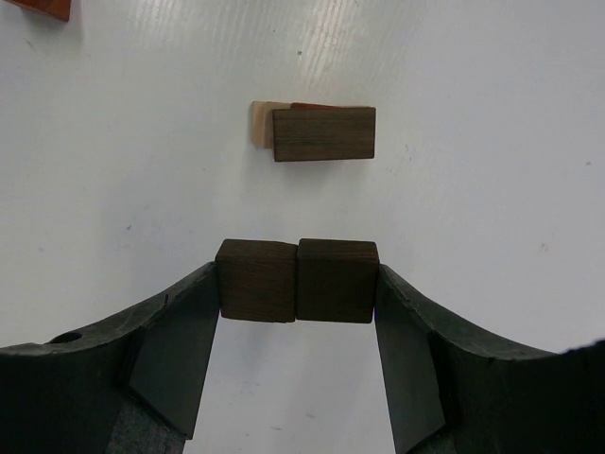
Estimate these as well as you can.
A straight line from point (x=46, y=171) to the dark brown block located at (x=323, y=132) would be 20.8 centimeters long.
A string stretched from point (x=566, y=378) to point (x=450, y=93) would measure 29.0 centimeters.
Of the dark brown block located at (x=323, y=132) and point (x=46, y=171), the lower depth value goes to the dark brown block located at (x=323, y=132).
